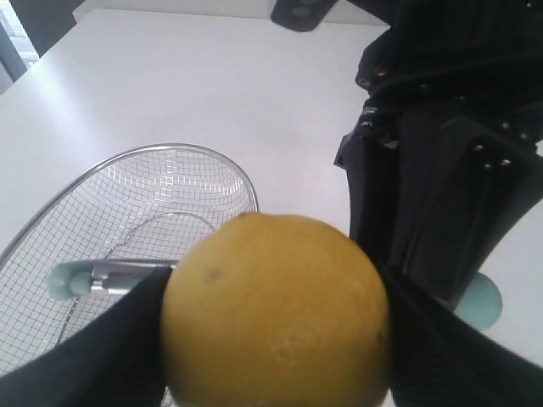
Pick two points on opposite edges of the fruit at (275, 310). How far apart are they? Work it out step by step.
Real size: about 5.0 cm
Opposite edges: (163, 310), (388, 310)
Size in pixels = 388 - 163 = 225 px
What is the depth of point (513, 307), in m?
0.348
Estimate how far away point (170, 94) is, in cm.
62.7
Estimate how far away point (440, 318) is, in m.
0.087
